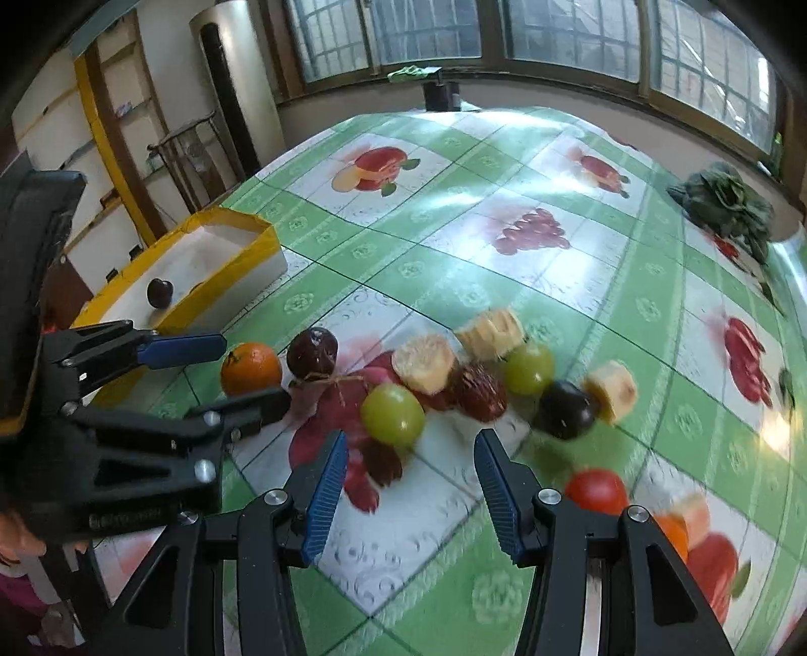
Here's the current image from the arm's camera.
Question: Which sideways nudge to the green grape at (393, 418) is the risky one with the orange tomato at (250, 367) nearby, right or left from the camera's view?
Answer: Left.

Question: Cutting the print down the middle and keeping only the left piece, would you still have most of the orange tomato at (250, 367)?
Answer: Yes.

